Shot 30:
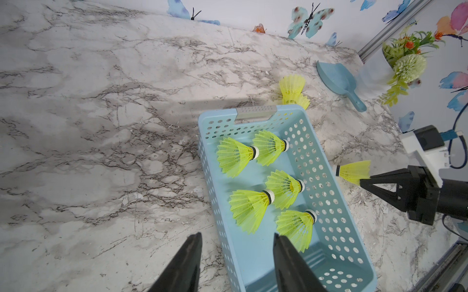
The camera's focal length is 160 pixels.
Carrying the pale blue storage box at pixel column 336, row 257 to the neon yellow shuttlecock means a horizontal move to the left in the frame.
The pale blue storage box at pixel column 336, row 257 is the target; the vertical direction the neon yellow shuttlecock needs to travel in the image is down.
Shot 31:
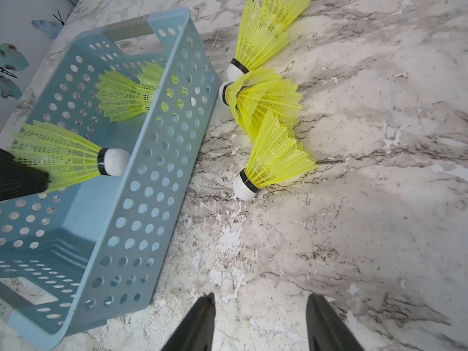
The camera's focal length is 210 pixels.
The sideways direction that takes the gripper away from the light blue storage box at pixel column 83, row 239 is right.
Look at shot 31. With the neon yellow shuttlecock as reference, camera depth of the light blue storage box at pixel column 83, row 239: farther.
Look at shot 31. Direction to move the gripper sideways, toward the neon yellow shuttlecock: left.
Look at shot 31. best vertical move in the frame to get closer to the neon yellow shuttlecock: up
